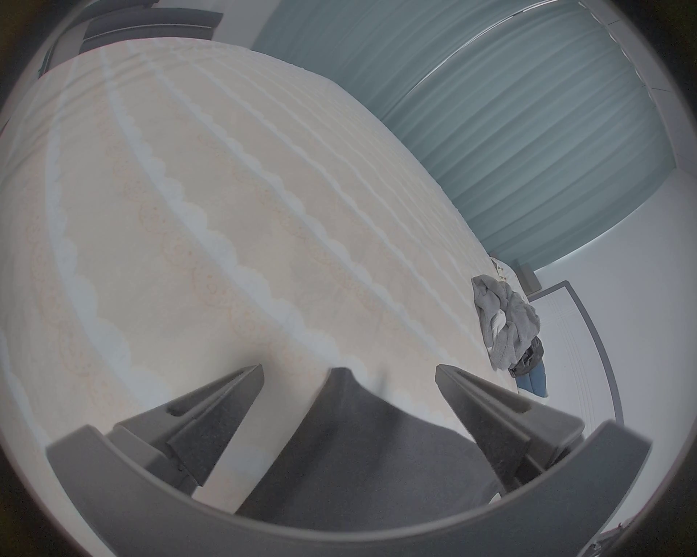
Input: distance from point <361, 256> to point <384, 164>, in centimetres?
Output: Approximately 31.8 centimetres.
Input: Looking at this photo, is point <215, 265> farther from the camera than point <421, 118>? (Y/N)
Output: N.
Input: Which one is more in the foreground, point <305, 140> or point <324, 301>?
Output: Point <324, 301> is closer to the camera.
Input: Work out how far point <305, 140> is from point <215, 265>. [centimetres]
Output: It's about 21.4 centimetres.
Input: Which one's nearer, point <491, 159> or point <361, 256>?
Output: The nearer one is point <361, 256>.
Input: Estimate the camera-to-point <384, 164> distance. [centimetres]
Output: Somewhere near 37.8 centimetres.
